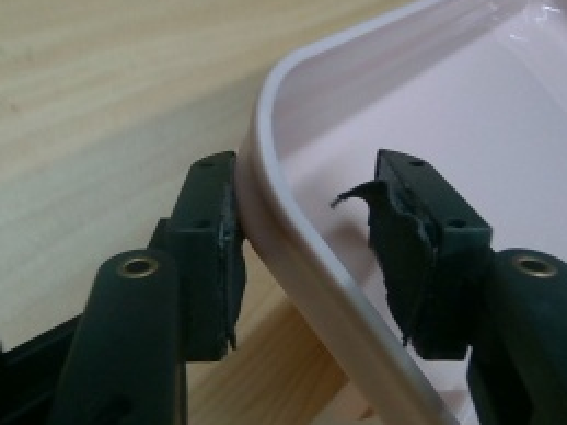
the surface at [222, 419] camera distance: 18.3 centimetres
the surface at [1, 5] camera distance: 21.2 centimetres
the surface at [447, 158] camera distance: 18.6 centimetres
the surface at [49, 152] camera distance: 19.5 centimetres
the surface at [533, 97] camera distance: 22.4 centimetres
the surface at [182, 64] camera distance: 24.3 centimetres
